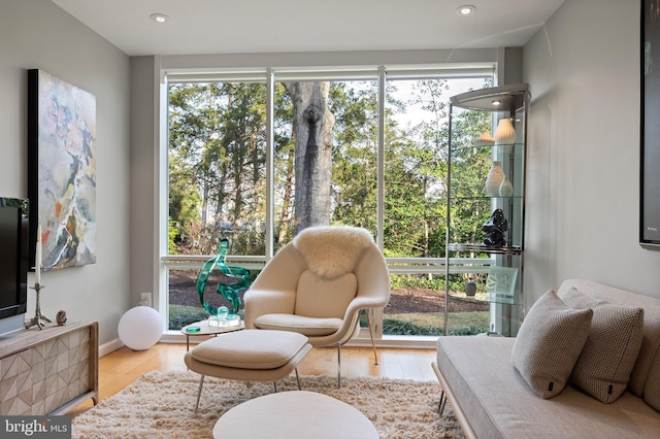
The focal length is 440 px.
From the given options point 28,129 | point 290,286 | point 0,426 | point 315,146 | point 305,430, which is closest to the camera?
point 305,430

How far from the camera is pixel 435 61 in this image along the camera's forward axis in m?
3.88

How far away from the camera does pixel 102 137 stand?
3635mm

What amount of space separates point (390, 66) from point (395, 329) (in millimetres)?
2364

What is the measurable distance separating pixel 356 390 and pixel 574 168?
196 centimetres

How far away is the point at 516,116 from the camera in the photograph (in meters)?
3.39

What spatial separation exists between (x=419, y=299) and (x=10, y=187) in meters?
3.18

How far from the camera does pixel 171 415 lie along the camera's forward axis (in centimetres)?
241

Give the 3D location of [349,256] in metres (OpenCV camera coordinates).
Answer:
(0.15, 0.28, 3.41)

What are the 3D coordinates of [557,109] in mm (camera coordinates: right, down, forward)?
(1577, -762, 3070)

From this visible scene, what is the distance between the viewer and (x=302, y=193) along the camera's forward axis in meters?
4.07

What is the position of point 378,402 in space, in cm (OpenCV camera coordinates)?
(29, 108, 261)

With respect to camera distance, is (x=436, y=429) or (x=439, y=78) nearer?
(x=436, y=429)

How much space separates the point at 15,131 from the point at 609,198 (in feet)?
11.4

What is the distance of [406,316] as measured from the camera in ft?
13.2

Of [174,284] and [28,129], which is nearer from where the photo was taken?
[28,129]

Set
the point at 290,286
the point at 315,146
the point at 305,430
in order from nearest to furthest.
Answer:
the point at 305,430
the point at 290,286
the point at 315,146

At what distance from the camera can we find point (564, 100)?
295 centimetres

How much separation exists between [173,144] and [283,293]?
189 cm

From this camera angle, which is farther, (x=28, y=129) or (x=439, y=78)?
(x=439, y=78)

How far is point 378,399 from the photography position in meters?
2.66

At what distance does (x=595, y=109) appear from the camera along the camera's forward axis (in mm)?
2535

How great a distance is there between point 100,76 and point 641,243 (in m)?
3.88
